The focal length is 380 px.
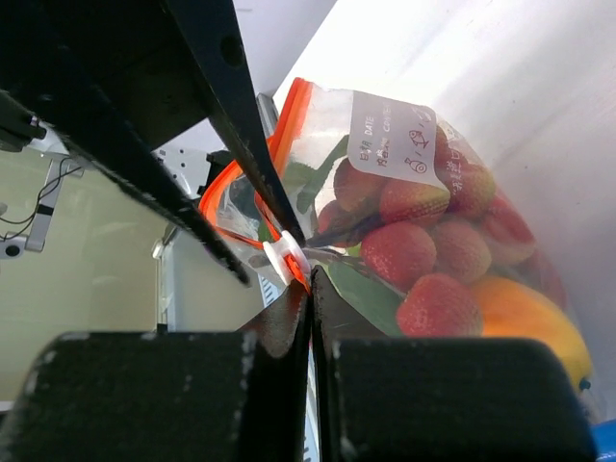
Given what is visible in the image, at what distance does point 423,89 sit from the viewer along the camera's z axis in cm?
45.1

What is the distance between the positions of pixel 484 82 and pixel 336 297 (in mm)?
366

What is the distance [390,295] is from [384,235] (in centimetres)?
3.3

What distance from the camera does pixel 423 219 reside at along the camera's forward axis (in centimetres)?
21.7

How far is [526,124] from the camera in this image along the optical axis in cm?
33.9

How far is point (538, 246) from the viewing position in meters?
0.306

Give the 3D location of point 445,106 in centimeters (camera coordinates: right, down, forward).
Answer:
(14.8, -14.3, 41.9)

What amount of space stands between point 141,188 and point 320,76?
58.8cm

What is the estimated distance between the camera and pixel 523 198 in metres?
0.326

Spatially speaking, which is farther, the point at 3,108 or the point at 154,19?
the point at 3,108

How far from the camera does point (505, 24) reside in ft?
1.255

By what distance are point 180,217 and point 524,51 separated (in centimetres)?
37.6

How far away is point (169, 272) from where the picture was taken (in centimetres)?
104.4

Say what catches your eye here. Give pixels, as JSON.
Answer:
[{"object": "zipper", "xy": [290, 115]}]

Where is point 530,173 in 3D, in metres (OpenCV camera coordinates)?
(0.191, -0.053, 0.326)

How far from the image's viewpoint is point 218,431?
29 mm

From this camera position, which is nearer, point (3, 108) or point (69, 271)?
point (3, 108)
